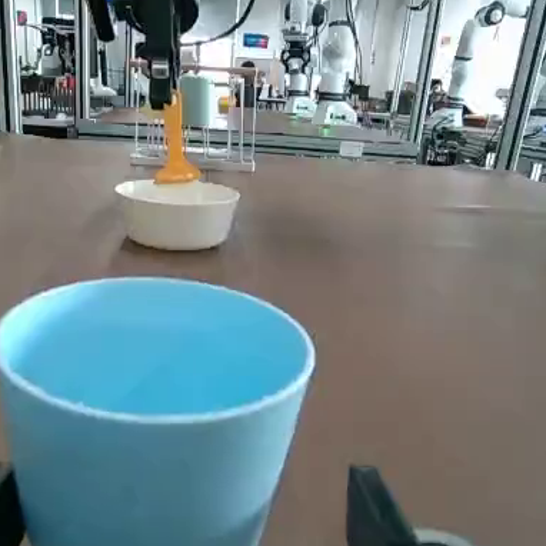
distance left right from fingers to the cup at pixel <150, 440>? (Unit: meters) left: 0.004
